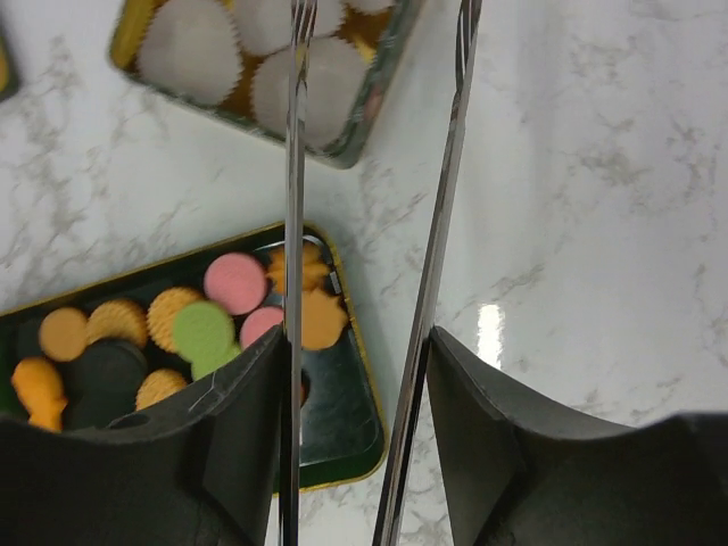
Between the spot at [102, 33] and the spot at [693, 263], the one that lies farther from the camera is the spot at [102, 33].
Looking through the camera, the spot at [248, 281] is about 0.315 metres away.
Measured from the camera, the spot at [179, 340] is 0.317 metres away.
In camera coordinates, the spot at [120, 239] has a depth of 0.347 metres.
